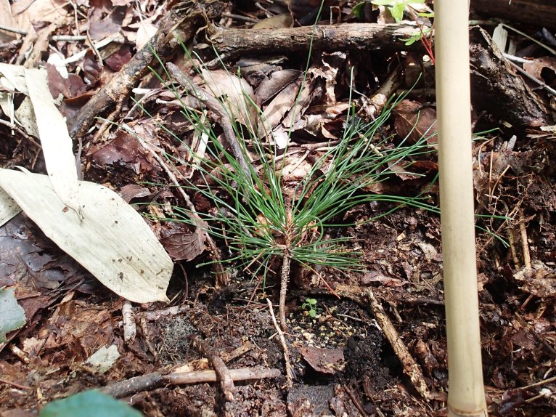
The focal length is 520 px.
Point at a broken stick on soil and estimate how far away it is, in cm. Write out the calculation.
Pixel: (183, 379)
Edge pixels: (99, 389), (279, 370)
Apparent size = √((279 - 99)² + (389 - 370)²) = 181 px
Physical size ≈ 11.1 cm
Depth = focal length × physical size / apparent size = 520 × 11.1 / 181 = 31.9 cm
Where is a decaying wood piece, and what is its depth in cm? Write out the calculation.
Pixel: (310, 35)
Edge pixels: (211, 41), (417, 32)
Apparent size = √((417 - 211)² + (41 - 32)²) = 206 px
Physical size ≈ 17.7 cm
Depth = focal length × physical size / apparent size = 520 × 17.7 / 206 = 44.7 cm
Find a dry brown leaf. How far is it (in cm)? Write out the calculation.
Pixel: (415, 121)
Edge pixels: (395, 106), (435, 137)
Apparent size = √((435 - 395)² + (137 - 106)²) = 51 px
Physical size ≈ 4.1 cm
Depth = focal length × physical size / apparent size = 520 × 4.1 / 51 = 41.8 cm
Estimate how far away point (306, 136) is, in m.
0.447
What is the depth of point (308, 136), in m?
0.447
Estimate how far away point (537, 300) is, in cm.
35.8
